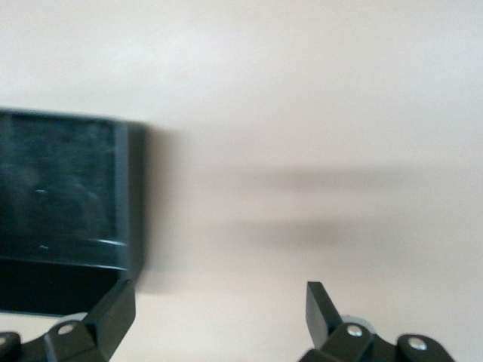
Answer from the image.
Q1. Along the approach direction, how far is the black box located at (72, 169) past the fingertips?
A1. 245 millimeters

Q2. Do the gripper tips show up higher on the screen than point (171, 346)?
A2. yes

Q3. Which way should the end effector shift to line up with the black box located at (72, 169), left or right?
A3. left

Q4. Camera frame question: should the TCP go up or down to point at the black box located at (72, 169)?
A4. up

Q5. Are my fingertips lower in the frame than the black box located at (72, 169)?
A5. yes

